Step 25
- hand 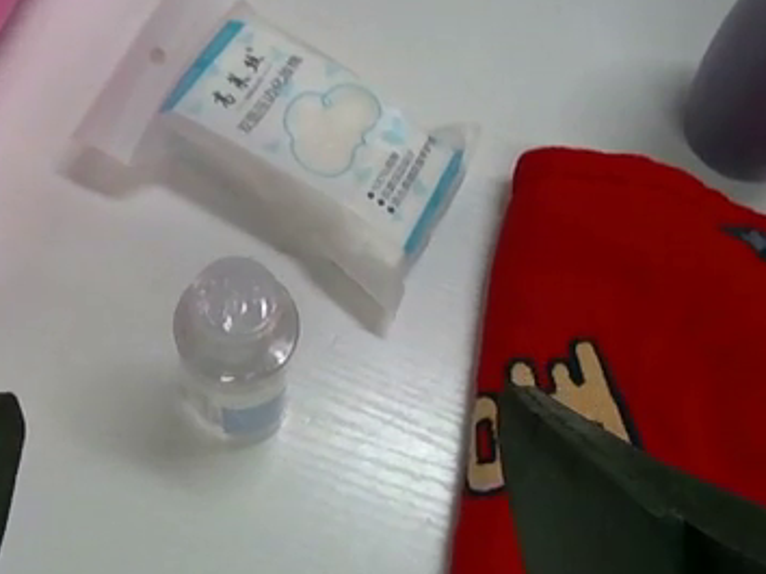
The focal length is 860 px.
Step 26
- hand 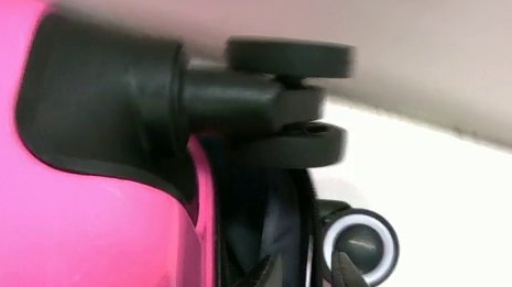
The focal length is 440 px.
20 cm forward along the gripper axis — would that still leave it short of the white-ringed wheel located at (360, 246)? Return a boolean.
false

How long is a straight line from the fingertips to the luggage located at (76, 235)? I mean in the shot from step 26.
roughly 7.1 cm

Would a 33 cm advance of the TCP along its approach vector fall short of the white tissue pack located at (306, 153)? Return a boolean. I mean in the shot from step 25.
false

